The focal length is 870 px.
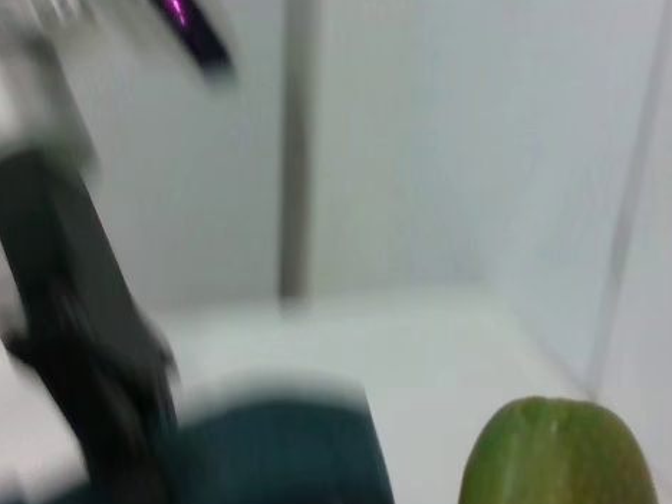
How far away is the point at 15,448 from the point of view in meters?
0.64

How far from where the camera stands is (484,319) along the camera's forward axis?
0.83m

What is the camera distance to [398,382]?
2.497 ft

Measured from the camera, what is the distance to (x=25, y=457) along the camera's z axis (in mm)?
629

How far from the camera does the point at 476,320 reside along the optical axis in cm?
83.3

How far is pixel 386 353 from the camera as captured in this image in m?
0.80

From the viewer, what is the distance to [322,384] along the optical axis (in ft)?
2.47

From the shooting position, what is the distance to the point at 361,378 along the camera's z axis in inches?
30.05

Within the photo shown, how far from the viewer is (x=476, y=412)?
726 millimetres
